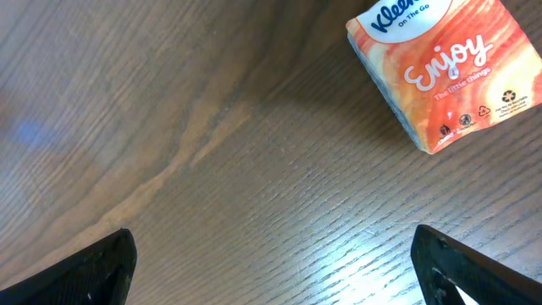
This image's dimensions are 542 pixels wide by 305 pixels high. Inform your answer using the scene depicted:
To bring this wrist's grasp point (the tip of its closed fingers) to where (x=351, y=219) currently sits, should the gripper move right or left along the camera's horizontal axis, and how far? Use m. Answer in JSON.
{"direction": "right", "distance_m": 0.050}

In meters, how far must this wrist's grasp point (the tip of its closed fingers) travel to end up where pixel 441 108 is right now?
0.092

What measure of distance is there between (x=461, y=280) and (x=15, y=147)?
14.89 inches

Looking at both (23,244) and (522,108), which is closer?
(522,108)

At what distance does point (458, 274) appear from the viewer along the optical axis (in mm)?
72

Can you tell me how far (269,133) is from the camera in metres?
0.178

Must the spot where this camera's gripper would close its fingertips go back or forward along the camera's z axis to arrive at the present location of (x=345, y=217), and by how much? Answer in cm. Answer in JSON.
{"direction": "forward", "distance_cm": 7.1}

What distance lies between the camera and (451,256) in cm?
7.5

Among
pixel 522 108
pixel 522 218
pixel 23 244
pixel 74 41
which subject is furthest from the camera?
pixel 23 244

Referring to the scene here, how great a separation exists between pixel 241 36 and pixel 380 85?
3.76 inches

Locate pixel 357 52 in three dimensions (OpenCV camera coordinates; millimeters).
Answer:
(44, -49, 135)

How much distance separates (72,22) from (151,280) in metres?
0.230

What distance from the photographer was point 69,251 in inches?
10.41

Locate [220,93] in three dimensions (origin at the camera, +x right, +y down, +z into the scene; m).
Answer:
(-0.033, -0.039, 0.188)

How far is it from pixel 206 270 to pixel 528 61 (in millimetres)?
218

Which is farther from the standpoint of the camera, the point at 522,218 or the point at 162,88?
the point at 162,88

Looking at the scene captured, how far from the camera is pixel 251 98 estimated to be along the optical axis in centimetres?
18.0

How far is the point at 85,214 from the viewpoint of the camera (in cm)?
25.1

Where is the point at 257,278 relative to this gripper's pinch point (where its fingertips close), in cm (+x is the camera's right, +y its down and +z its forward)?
(-0.7, 5.4, 9.6)

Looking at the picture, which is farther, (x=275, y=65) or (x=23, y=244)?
(x=23, y=244)

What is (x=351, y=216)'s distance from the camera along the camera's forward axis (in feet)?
0.538

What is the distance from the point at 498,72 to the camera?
0.348 feet

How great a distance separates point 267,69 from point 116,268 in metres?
0.135

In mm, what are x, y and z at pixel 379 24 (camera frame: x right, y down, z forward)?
(48, -55, 119)

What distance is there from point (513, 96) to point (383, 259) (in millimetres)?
104

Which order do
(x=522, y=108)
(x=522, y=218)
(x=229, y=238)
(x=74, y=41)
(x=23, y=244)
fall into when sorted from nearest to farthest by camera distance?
(x=522, y=108) → (x=522, y=218) → (x=229, y=238) → (x=74, y=41) → (x=23, y=244)

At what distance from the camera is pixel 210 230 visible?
0.663 feet
